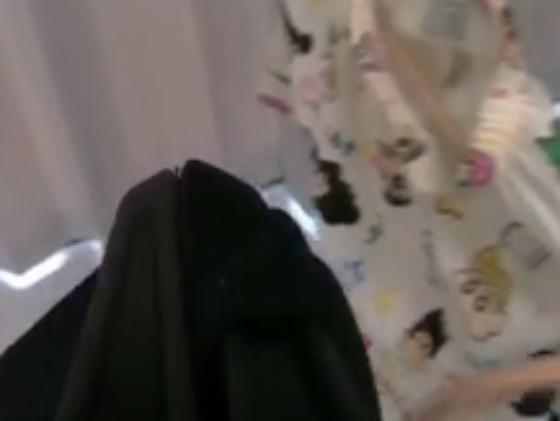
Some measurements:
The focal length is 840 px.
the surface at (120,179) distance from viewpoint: 152.8 centimetres
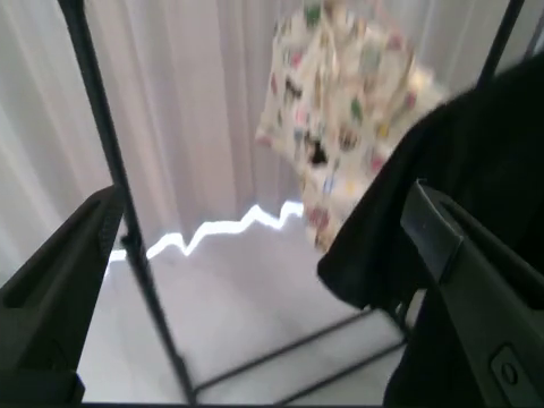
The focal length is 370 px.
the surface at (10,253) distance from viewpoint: 127.1 centimetres
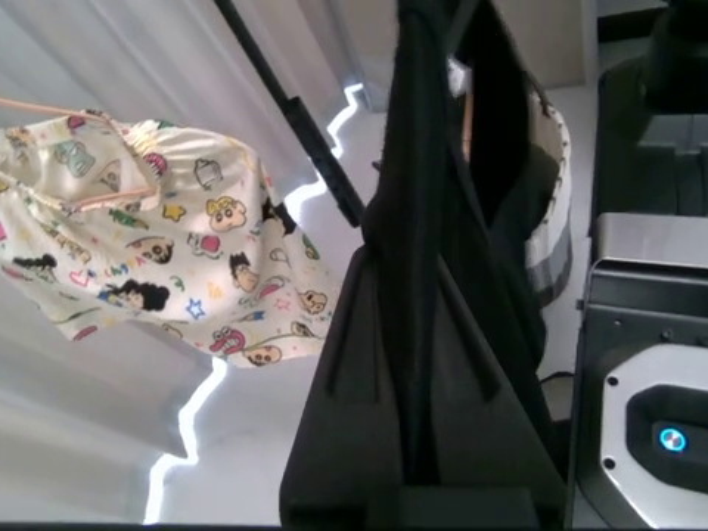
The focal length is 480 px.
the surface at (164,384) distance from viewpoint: 148.7 centimetres
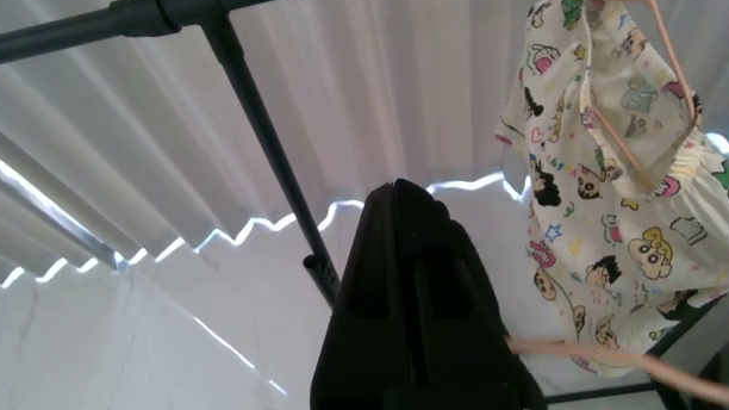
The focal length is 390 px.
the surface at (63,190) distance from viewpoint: 134.4 centimetres
